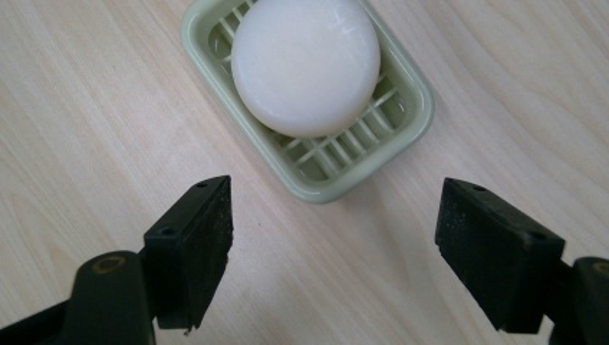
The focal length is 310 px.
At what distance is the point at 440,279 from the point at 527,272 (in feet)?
0.41

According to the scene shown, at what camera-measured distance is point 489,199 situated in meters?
0.08

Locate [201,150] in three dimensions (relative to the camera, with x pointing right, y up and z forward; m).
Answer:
(-0.061, 0.014, 0.187)

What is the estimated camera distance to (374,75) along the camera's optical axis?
5.13 inches

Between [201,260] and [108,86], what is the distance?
0.17m

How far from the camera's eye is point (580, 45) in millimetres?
170

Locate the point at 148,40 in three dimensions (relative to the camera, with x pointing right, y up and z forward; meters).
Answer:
(-0.094, 0.080, 0.188)

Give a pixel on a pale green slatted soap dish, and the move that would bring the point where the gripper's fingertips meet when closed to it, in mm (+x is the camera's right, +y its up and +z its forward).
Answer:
(408, 121), offset (42, 33, 39)

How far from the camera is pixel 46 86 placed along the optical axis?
0.19 meters

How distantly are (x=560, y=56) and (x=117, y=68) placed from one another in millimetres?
257

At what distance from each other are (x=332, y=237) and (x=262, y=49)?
0.11 metres

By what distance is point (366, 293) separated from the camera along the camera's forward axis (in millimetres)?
183

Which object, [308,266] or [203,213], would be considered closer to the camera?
[203,213]

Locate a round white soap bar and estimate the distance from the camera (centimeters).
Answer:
(306, 65), 12.8 centimeters

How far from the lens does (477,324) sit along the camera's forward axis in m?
0.18

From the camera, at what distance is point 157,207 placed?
190 millimetres

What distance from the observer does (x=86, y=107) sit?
19.1 cm

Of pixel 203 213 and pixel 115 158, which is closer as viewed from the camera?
pixel 203 213
